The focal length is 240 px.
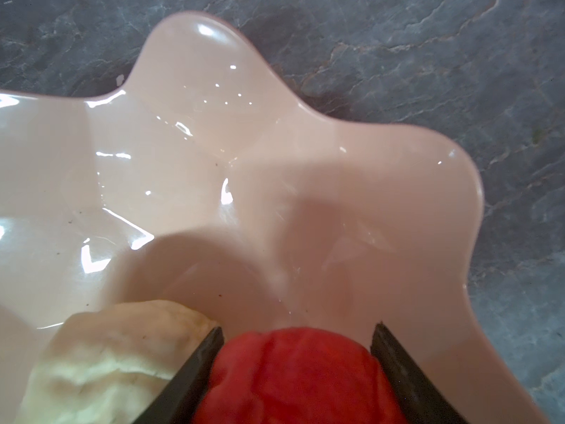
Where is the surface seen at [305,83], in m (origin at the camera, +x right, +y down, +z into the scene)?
(0.015, -0.075, 0.146)

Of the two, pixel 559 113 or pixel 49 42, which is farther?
pixel 49 42

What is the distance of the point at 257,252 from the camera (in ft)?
0.432

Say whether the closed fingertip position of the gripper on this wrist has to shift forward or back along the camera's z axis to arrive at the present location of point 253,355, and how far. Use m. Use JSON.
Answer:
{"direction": "back", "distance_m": 0.024}

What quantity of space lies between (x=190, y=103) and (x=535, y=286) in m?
0.200

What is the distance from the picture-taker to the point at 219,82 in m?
0.089

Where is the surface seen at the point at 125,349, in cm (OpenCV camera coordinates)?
(-5.9, 4.8, 9.4)

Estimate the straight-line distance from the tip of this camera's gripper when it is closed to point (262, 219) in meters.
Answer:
0.055

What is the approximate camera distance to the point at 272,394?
6.3cm

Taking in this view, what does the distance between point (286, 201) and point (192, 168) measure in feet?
0.155

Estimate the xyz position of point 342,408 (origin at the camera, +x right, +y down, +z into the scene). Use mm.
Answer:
(15, 46, 61)

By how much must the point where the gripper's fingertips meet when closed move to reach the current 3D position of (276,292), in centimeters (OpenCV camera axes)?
(-0.7, -0.7, 3.8)

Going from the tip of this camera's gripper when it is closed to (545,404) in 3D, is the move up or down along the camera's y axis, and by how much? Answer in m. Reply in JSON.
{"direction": "down", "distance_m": 0.051}

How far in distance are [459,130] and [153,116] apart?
163mm

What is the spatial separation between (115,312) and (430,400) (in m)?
0.114

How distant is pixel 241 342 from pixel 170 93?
8.9cm

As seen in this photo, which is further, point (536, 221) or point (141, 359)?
point (536, 221)

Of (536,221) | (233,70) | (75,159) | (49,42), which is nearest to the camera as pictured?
(233,70)

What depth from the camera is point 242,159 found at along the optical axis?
0.112m

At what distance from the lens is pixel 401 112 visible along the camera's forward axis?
0.457 ft

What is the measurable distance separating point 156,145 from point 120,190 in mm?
30

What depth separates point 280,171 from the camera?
0.356 ft

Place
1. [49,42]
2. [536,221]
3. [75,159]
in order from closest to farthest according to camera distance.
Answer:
1. [75,159]
2. [536,221]
3. [49,42]

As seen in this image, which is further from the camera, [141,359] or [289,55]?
[289,55]

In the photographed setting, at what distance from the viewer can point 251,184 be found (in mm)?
118

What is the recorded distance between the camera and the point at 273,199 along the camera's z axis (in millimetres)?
118

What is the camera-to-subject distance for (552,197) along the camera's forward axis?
0.129 metres
